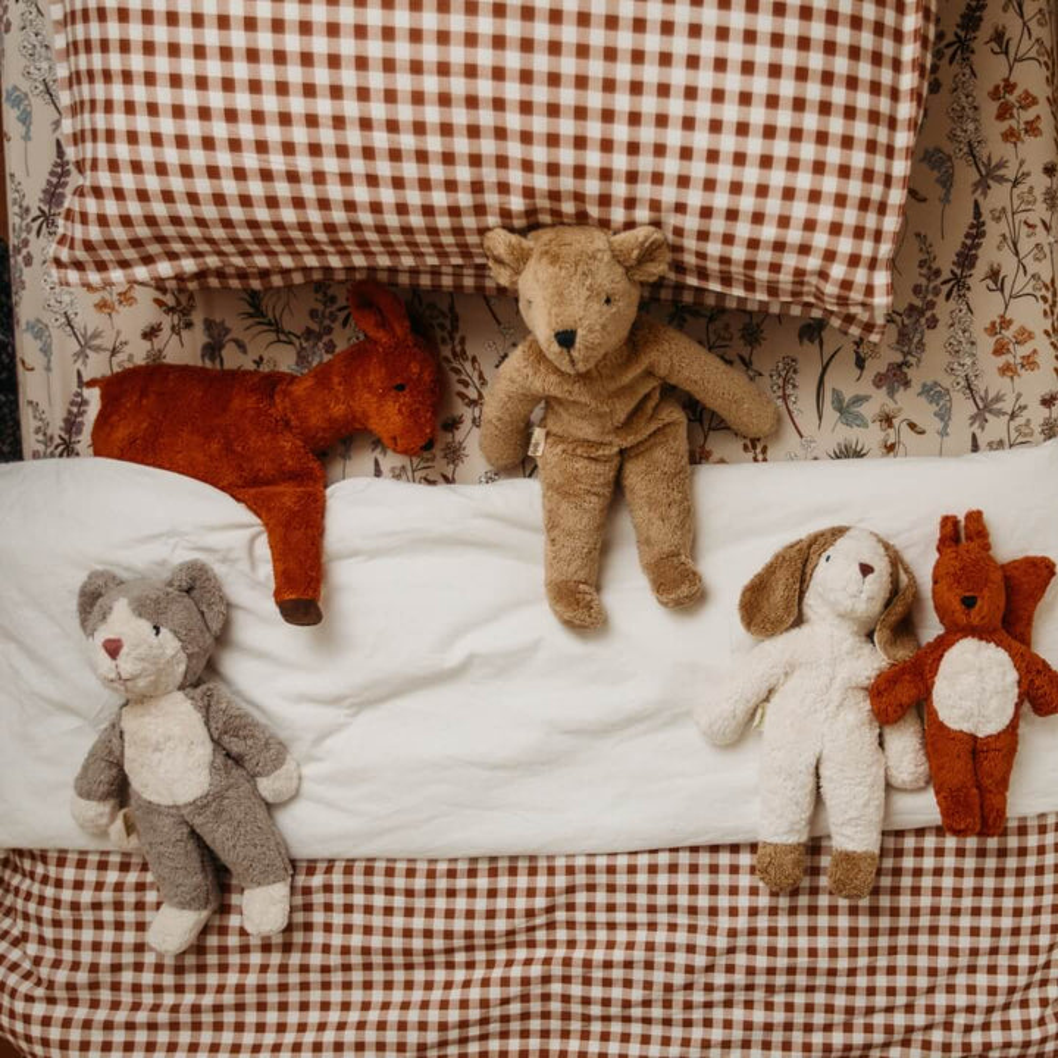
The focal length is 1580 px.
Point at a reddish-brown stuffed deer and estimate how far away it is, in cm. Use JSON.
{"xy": [279, 429], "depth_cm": 130.2}
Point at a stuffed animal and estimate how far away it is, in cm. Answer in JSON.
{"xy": [604, 406], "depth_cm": 123.9}
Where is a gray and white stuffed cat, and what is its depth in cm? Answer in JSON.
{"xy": [181, 756], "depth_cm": 127.2}
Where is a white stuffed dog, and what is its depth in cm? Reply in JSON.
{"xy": [825, 700], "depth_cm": 125.5}
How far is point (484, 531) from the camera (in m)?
1.301
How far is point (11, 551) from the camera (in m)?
1.321
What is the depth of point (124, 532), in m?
1.301
